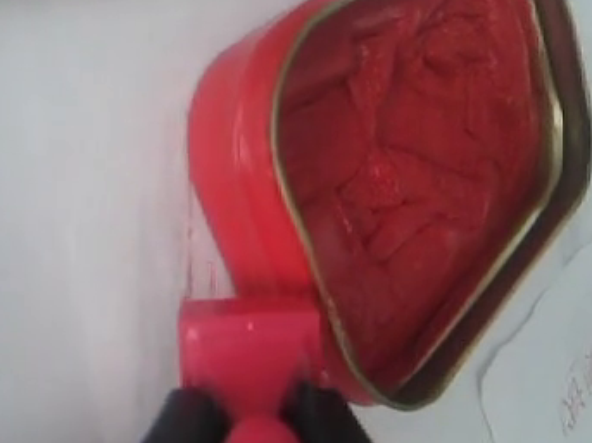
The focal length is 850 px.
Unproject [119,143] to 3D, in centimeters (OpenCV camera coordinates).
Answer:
(-3.1, -1.4, 14.7)

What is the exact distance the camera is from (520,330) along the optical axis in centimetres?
25.6

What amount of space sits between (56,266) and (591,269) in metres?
0.21

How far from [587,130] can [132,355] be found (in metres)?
0.15

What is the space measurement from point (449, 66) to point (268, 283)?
0.292ft

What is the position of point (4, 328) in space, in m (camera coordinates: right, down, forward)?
(-0.045, 0.016, 0.128)

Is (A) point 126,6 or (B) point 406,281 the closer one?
(A) point 126,6

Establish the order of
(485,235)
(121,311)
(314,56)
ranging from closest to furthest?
(121,311)
(314,56)
(485,235)

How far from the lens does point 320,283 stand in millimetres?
146

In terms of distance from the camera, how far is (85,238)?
140 millimetres

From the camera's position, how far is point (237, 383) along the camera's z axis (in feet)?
0.37

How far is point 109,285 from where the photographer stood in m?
0.14

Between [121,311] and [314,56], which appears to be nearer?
[121,311]

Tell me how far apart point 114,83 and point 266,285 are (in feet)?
0.15

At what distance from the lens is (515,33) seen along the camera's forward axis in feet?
0.77

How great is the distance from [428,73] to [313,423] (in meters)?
0.12

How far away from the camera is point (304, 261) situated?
14.5cm

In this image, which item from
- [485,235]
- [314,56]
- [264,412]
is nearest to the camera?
[264,412]

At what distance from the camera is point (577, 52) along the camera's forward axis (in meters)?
0.24

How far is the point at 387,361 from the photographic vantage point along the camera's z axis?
0.18m

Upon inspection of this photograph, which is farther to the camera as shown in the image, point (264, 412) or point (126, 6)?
point (126, 6)

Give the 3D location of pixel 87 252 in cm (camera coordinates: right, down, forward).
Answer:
(-3.5, 0.5, 14.0)
